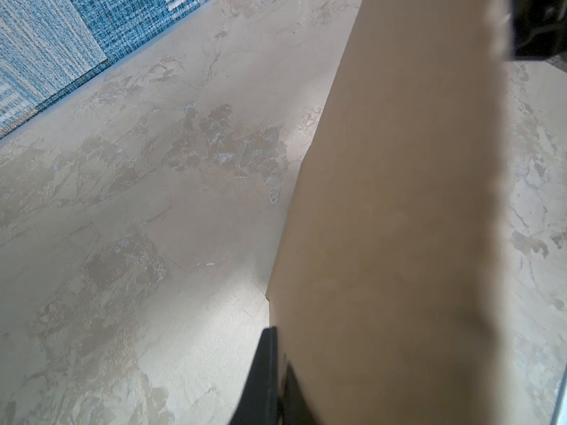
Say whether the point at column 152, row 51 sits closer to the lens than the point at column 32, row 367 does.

No.

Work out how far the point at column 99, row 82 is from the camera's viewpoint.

I'd estimate 14 inches.

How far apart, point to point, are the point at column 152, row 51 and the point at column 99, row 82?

The distance is about 4 inches.

